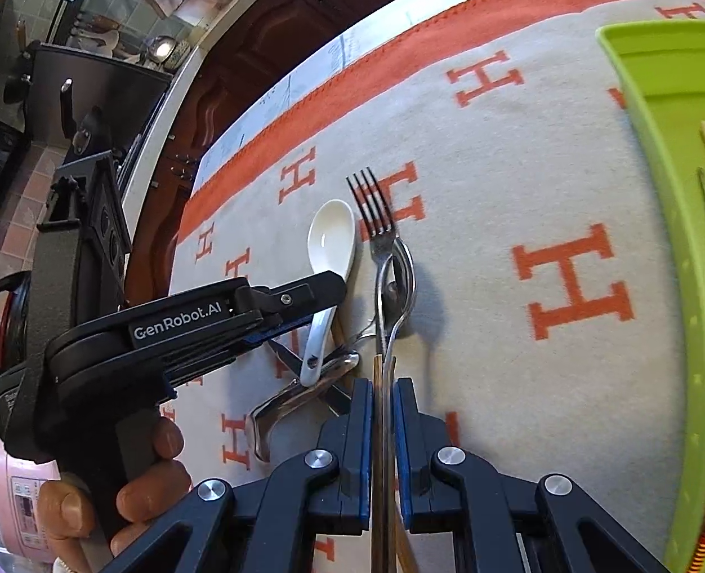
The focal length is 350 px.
The camera is separated from point (193, 233) by 43.5 cm.
In this photo, of point (544, 30) and point (254, 188), the one closer to the camera is point (544, 30).
The distance between the camera and point (132, 207) comes out to 51.1 cm.
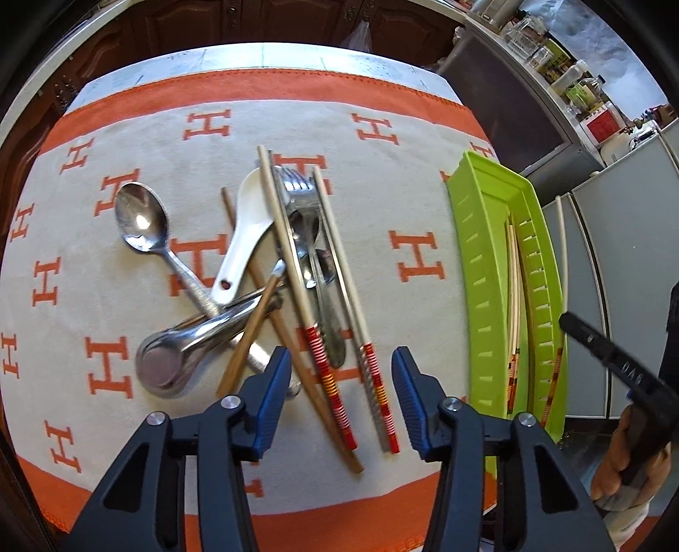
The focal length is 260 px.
The camera is separated from point (340, 270) by 19.0 cm.
In this photo, of point (374, 209) and point (204, 349), the one closer to the camera is point (204, 349).
The distance between the camera and point (172, 277) comes out to 16.0 cm.
